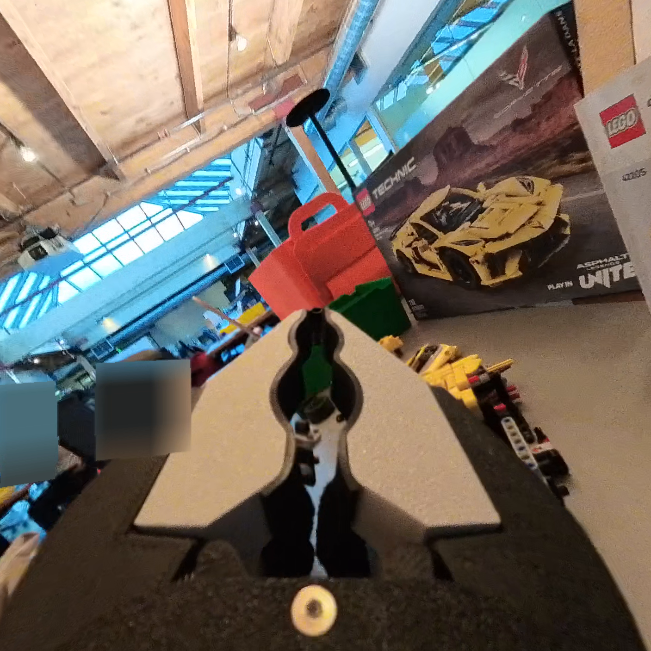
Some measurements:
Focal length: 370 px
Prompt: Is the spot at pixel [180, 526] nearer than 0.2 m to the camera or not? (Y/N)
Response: Y

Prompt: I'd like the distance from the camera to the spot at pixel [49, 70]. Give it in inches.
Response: 118.5 in

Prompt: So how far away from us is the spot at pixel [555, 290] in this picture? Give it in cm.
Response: 44.9 cm

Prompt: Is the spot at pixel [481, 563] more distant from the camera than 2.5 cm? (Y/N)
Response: Y

